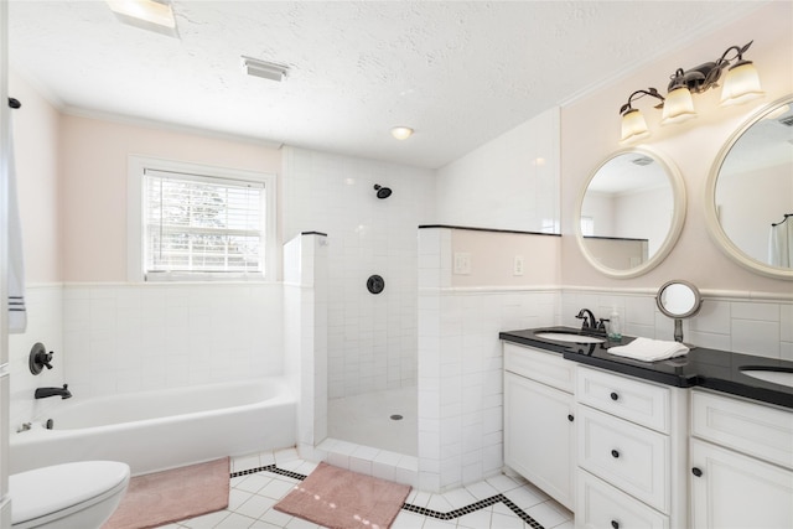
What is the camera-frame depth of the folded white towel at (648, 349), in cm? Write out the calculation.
Edges: (612, 346), (684, 355)
Real span across the line of sight ≈ 31.1 cm
Span in pixels = √((684 − 612)² + (355 − 346)²) = 73 px
Focal length ≈ 350 px
Distance from the camera = focal length × real span ÷ span in pixels = 350 × 31.1 ÷ 73 = 149.1 cm
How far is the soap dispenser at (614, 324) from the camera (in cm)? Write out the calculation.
Edges: (614, 308), (615, 340)
Real span across the line of sight ≈ 17.7 cm
Span in pixels = √((615 − 614)² + (340 − 308)²) = 32 px
Distance from the camera = focal length × real span ÷ span in pixels = 350 × 17.7 ÷ 32 = 193.6 cm
